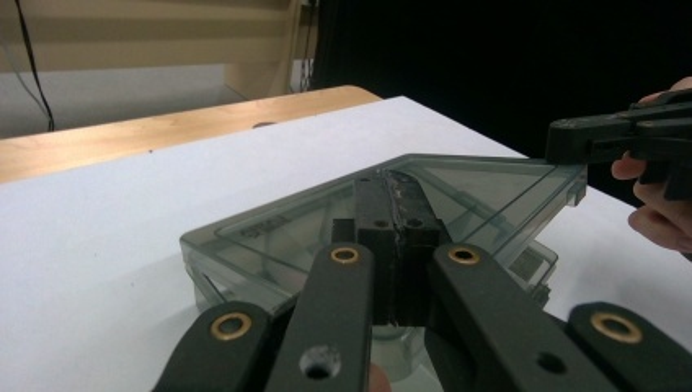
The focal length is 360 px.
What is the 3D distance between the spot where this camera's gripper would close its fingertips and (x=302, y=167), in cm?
23.7

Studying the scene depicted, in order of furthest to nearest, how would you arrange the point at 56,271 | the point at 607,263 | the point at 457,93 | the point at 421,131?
the point at 457,93
the point at 421,131
the point at 607,263
the point at 56,271

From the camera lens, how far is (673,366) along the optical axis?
50 millimetres

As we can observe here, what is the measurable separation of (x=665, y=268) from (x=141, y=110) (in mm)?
1995

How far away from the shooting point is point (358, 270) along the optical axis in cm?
7.0

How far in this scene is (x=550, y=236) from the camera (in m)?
0.333

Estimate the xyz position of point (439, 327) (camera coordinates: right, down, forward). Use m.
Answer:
(0.020, 0.028, 0.075)

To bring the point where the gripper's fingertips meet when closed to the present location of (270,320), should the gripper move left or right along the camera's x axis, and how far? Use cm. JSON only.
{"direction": "left", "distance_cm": 2.3}

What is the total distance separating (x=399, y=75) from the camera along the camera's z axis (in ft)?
4.023

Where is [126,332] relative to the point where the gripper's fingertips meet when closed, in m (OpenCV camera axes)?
(-0.121, 0.067, 0.066)

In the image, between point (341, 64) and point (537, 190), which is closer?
point (537, 190)

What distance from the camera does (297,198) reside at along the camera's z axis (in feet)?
0.750

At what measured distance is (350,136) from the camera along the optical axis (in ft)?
1.367

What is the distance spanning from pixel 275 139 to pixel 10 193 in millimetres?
212

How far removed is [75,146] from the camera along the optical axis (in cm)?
32.6

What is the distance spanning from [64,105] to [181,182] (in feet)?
6.069

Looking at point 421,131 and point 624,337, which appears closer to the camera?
point 624,337

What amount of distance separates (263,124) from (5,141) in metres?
0.240

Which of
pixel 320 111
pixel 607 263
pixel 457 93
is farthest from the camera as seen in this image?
pixel 457 93

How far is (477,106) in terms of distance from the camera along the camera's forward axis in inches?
39.99

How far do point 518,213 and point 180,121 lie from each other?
37.1cm

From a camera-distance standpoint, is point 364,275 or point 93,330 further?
point 93,330

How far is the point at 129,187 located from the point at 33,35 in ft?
4.076

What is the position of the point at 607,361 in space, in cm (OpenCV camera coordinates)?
(3.8, 2.4, 5.0)

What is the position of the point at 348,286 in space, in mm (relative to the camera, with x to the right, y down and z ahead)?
(0, 17, 65)

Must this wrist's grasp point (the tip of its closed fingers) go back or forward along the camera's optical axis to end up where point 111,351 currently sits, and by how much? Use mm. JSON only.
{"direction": "forward", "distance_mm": 58}

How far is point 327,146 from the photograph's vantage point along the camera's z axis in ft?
1.272
